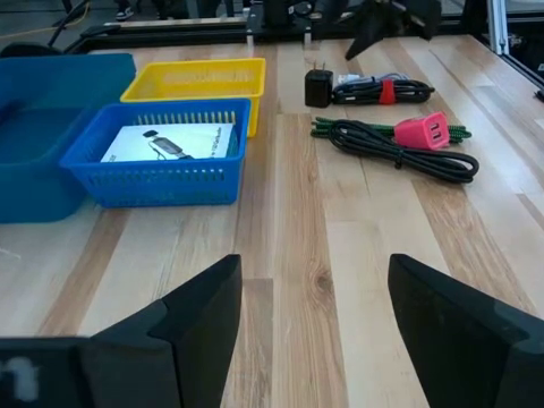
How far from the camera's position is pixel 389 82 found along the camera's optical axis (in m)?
0.472

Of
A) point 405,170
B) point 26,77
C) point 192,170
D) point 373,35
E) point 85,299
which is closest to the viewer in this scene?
point 85,299

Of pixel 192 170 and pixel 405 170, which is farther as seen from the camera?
pixel 405 170

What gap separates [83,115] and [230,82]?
7.58 inches

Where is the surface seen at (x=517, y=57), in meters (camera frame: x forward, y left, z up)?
(0.706, -0.487, 0.292)

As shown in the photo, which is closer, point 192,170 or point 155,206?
point 192,170

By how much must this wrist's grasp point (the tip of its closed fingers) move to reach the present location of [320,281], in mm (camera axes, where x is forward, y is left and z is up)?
(163, -22, -38)

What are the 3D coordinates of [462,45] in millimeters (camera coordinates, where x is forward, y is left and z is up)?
(640, -341, 282)

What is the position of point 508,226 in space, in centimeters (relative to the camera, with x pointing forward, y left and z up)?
(30.3, -20.1, -1.9)

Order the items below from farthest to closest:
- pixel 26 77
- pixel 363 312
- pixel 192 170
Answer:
1. pixel 26 77
2. pixel 192 170
3. pixel 363 312

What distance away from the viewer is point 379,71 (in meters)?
0.568

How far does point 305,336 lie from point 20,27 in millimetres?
4622

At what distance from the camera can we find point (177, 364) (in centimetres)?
6.1

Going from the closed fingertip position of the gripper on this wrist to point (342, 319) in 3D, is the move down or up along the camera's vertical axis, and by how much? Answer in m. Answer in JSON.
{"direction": "down", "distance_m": 0.058}

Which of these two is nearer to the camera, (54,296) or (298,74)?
(54,296)

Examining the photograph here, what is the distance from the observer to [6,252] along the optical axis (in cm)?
31.4

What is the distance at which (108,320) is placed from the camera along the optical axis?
25.8 centimetres

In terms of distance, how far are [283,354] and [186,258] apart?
112 millimetres

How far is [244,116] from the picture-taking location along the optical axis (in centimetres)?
35.5

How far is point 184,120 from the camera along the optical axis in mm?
391

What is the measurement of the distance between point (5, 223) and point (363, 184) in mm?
336

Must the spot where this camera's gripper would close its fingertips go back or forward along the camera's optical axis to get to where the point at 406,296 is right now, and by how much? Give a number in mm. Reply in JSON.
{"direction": "back", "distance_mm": 17}

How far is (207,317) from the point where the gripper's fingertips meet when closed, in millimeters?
44

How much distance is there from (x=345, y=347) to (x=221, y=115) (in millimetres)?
261

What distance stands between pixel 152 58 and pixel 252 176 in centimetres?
42.5

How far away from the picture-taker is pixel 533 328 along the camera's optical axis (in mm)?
61

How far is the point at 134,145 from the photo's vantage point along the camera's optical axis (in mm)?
360
